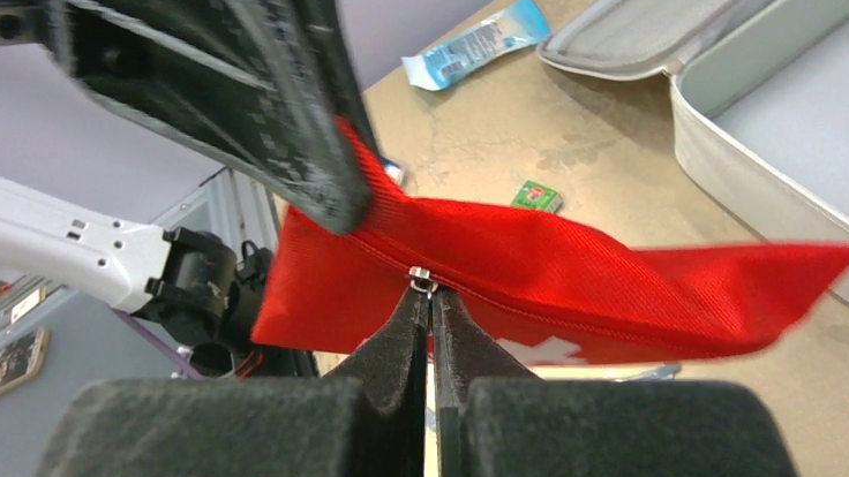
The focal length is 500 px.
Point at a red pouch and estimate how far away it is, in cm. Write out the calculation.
Location: (598, 302)
Edge pixels: (283, 229), (770, 344)
Size in pixels = √((770 - 283)² + (344 - 229)²) = 500 px
Physical size ≈ 14.0 cm
Distance from the camera = focal length · physical size / size in pixels = 500 · 14.0 / 500 = 14.0 cm
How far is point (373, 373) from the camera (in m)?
0.08
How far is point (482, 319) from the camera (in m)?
0.14
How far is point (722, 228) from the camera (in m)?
0.39
